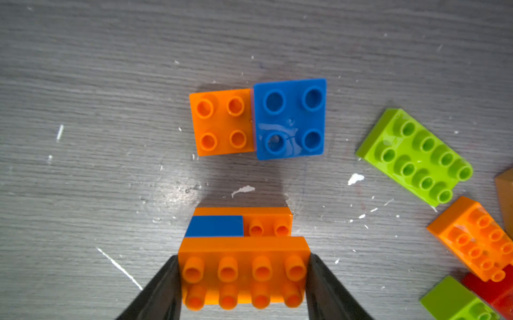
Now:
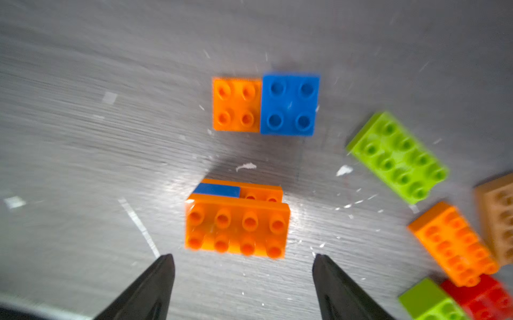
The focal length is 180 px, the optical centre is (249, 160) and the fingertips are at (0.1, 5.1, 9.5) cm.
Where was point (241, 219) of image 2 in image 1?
[251, 267]
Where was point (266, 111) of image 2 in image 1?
[263, 130]
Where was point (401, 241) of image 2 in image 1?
[421, 243]
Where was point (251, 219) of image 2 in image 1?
[264, 268]
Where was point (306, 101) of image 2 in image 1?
[314, 112]
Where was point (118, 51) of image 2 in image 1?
[56, 68]
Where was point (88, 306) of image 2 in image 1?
out of view
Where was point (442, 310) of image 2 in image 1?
[473, 310]
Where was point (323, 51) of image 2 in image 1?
[321, 45]
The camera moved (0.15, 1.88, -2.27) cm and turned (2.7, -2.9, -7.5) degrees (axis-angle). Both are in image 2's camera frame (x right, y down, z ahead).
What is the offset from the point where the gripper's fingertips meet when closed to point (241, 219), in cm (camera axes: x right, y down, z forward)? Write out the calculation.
Same point in image 1: (251, 267)
Lens distortion: small
With the camera's turn undone = (251, 267) rotated by (-2.7, 2.9, 7.5) degrees = (245, 279)
Disparity in y = 279 - 219 = 60 px
Pixels from centre = 279 - 160 = 119 px
Depth = (focal length * move down - pixels from centre * move ahead) / disparity = (180 * 1.88 - 119 * (-2.27)) / 60 = (338.4 - (-270.13)) / 60 = 608.53 / 60 = 10.1 cm
Right of the camera: about -0.4 cm
Down from the camera: about 3.1 cm
From the fingertips = (right, down, depth) - fingertips = (-0.4, 3.1, 10.1) - (0.1, 5.1, 9.5) = (-0.5, -2.0, 0.6) cm
Between the fingers? maybe
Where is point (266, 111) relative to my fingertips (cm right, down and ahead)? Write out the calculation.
Same point in image 1: (263, 130)
Lens distortion: small
With the camera's turn undone = (263, 130) rotated by (-2.7, 2.9, 7.5) degrees = (275, 141)
Disparity in y = 141 - 111 = 30 px
Pixels from centre = 141 - 160 = -19 px
Depth = (focal length * move down - pixels from centre * move ahead) / disparity = (180 * 1.88 - (-19) * (-2.27)) / 30 = (338.4 - 43.13) / 30 = 295.27 / 30 = 9.8 cm
Right of the camera: about 0.9 cm
Down from the camera: about -2.5 cm
From the fingertips = (right, down, depth) - fingertips = (0.9, -2.5, 9.8) - (0.1, 5.1, 9.5) = (0.8, -7.6, 0.3) cm
Between the fingers? no
